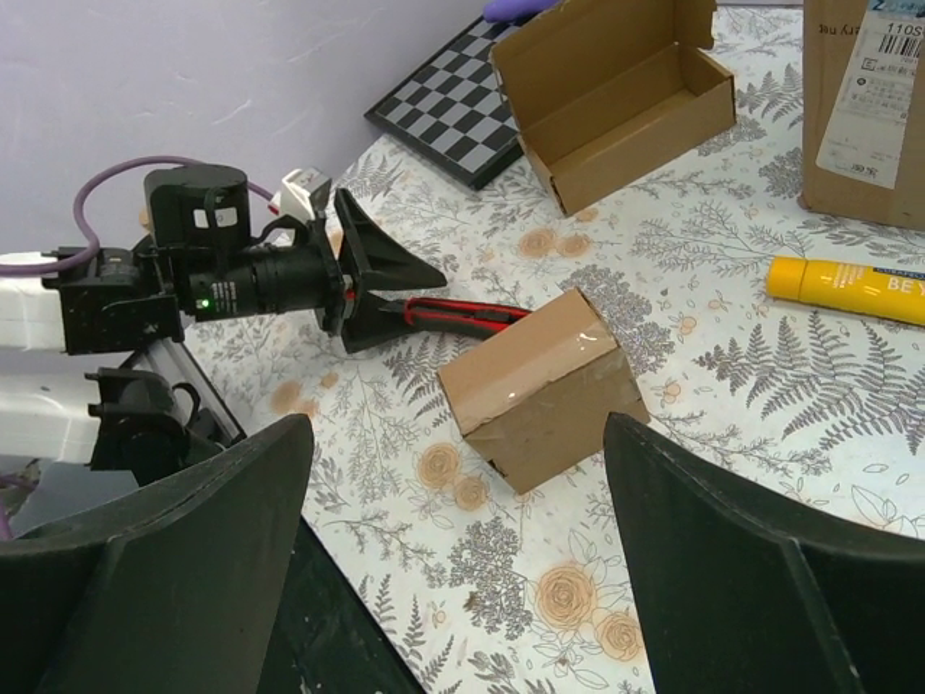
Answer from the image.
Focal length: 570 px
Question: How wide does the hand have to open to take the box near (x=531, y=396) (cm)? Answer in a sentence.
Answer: The box near (x=531, y=396) is roughly 10.7 cm across.

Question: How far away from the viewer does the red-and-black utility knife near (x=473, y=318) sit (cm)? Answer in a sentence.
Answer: Relative to the camera, the red-and-black utility knife near (x=473, y=318) sits at a depth of 50.3 cm.

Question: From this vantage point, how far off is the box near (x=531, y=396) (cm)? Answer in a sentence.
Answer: The box near (x=531, y=396) lies at roughly 34.0 cm from the camera.

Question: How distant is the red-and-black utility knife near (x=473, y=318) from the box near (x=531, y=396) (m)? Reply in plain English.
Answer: Straight-line distance, the box near (x=531, y=396) to the red-and-black utility knife near (x=473, y=318): 0.175 m.

